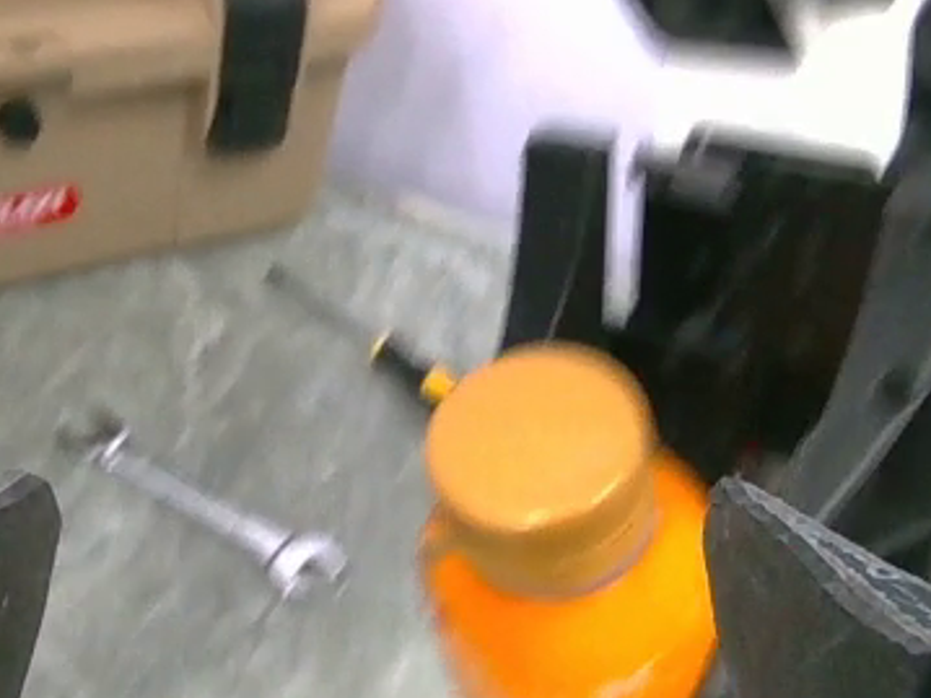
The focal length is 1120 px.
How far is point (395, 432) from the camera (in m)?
0.659
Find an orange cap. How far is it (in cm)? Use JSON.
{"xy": [543, 421], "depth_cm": 19.6}
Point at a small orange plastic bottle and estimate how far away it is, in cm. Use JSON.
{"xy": [558, 546], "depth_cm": 18.8}
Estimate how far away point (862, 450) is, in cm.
22.8
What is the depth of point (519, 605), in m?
0.203
